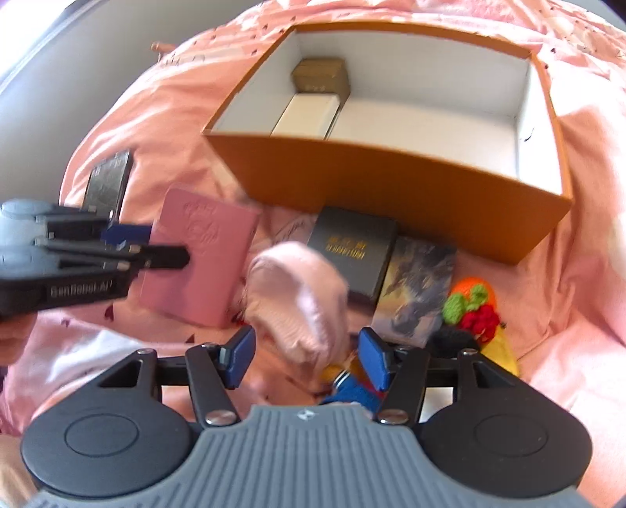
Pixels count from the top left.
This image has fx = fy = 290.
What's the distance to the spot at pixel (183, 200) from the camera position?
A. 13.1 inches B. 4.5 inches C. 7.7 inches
C. 7.7 inches
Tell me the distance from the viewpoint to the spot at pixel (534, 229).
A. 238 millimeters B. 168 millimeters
B. 168 millimeters
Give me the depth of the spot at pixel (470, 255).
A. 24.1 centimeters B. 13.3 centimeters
A. 24.1 centimeters
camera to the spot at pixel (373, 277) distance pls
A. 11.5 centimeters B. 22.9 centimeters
B. 22.9 centimeters
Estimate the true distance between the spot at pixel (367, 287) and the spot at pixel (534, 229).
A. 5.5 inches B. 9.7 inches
A. 5.5 inches
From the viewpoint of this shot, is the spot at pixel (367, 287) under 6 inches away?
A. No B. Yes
A. No
